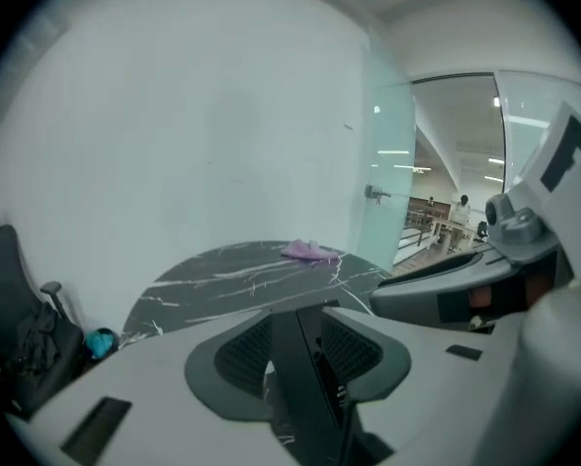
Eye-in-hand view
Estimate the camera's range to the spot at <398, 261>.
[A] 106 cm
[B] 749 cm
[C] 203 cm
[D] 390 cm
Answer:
C
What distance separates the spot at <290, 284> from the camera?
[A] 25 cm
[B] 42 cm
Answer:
B
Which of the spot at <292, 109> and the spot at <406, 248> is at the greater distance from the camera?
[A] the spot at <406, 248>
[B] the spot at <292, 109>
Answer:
A
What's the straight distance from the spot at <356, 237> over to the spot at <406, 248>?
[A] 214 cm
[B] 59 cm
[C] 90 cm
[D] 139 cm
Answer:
A
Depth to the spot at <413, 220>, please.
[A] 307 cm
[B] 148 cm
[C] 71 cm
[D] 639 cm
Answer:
A
